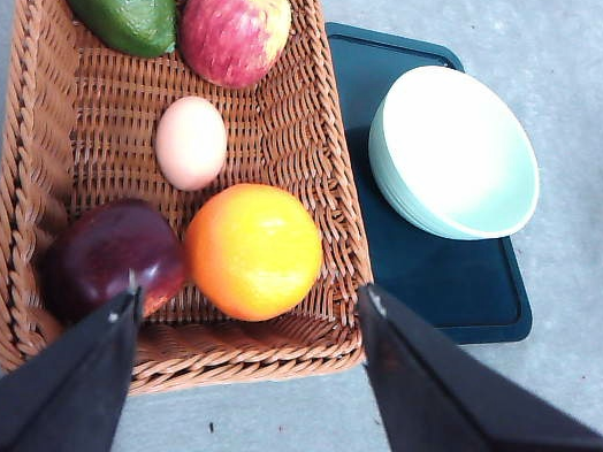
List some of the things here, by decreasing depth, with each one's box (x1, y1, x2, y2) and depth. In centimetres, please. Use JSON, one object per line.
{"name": "light green bowl", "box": [368, 67, 540, 239], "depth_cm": 44.1}
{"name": "dark blue tray", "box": [326, 23, 532, 344], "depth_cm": 41.0}
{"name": "pink egg", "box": [155, 97, 227, 191], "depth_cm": 31.0}
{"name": "orange fruit", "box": [185, 184, 322, 321], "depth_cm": 27.1}
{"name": "dark purple fruit", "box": [39, 199, 186, 322], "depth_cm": 24.0}

